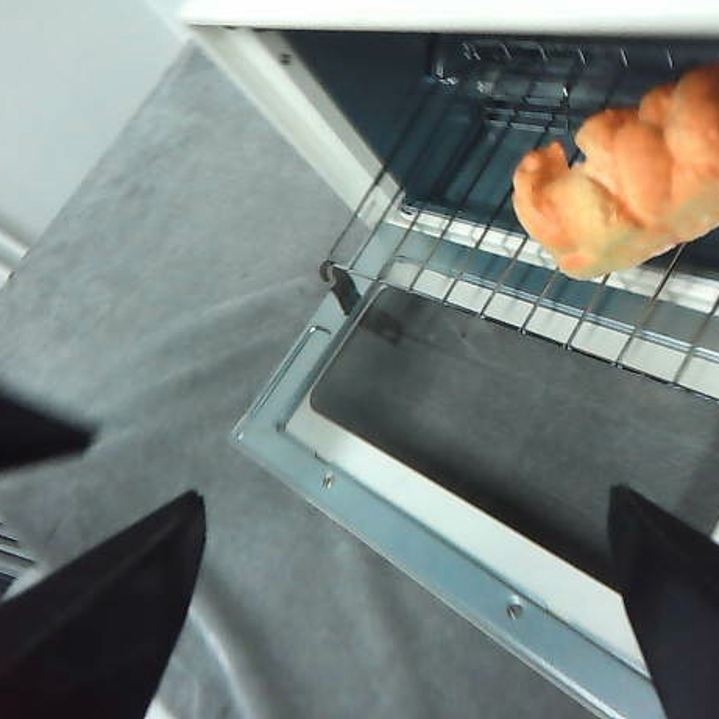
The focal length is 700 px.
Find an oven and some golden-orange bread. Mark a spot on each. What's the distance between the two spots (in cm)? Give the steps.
Oven: at (460, 406), depth: about 39.0 cm
Golden-orange bread: at (713, 141), depth: about 24.2 cm
Offset in the image plane: about 12.8 cm
Depth offset = 39.0 - 24.2 = 14.8 cm
Distance = sqrt(offset in the image plane^2 + depth offset^2) = sqrt(12.8^2 + 14.8^2) = 19.6 cm
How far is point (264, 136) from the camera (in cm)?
62.7
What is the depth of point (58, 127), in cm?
140.6
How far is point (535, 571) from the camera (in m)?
0.289
